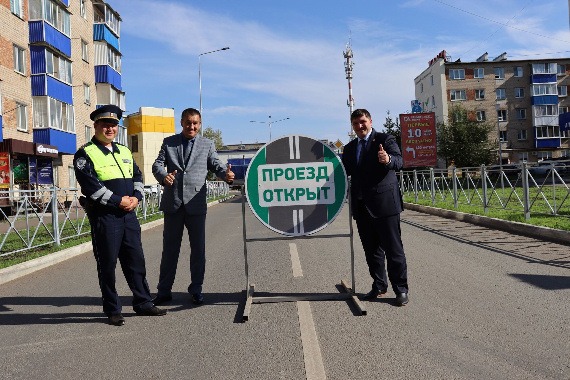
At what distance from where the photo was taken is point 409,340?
11.3 ft

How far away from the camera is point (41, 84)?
22406 mm

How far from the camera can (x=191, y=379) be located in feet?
9.53

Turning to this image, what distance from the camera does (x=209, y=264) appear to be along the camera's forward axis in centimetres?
702

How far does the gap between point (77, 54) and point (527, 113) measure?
49072mm

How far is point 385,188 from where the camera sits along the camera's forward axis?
14.6 feet

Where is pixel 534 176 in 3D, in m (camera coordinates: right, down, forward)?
(5.70, -0.32, 10.27)

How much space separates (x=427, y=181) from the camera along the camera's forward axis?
18.2 m

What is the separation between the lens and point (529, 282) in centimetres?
513

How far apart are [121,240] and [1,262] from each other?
14.6ft

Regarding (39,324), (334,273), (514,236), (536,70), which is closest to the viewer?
(39,324)

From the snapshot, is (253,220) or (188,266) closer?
(188,266)

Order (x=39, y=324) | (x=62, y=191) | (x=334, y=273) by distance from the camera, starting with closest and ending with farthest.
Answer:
(x=39, y=324)
(x=334, y=273)
(x=62, y=191)

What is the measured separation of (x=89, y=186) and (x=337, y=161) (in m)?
2.40

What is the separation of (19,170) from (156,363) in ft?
70.3

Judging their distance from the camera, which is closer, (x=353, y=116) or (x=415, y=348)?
(x=415, y=348)

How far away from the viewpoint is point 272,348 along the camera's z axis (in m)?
3.40

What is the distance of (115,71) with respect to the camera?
3278cm

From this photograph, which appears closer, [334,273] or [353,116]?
[353,116]

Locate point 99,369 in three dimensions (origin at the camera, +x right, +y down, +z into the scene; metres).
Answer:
(-1.29, 1.25, 3.13)

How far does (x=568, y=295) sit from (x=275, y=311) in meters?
2.95

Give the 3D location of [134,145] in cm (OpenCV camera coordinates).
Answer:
(-1688, -502, 5041)

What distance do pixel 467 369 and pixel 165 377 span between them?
1966 mm
